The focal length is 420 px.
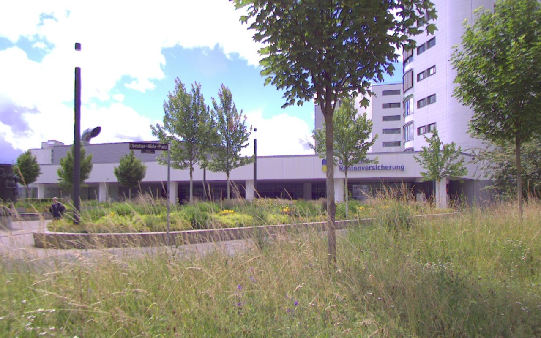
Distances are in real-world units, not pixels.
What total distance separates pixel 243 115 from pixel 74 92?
36.0 ft

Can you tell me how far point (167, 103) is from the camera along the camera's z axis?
68.3ft

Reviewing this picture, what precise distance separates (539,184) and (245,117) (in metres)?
14.2

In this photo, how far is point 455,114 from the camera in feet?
155

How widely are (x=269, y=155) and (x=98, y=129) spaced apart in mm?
34165

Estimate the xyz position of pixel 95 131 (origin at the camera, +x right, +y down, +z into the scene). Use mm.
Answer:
(-27878, -5795, 66103)

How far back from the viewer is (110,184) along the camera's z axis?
55.6 metres

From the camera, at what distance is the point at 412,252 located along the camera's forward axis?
6.80 meters

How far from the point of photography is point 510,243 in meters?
7.09

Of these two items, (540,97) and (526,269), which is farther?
(540,97)

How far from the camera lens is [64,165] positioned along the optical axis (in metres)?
33.8

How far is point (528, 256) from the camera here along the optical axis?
265 inches

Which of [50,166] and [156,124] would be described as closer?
[156,124]

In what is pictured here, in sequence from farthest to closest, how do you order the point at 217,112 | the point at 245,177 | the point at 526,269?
the point at 245,177 > the point at 217,112 > the point at 526,269

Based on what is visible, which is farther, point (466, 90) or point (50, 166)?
point (50, 166)

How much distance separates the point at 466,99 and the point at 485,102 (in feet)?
1.92

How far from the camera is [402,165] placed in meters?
41.5

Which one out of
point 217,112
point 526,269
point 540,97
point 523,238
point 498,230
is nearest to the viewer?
point 526,269

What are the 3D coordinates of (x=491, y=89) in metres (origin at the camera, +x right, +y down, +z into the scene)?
(6.22, -2.14, 12.27)

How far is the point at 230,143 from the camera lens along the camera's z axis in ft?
76.2

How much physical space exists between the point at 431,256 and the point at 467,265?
607mm

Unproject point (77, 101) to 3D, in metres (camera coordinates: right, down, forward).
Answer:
(-6.25, -2.09, 13.41)

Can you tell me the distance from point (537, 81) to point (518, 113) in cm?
123
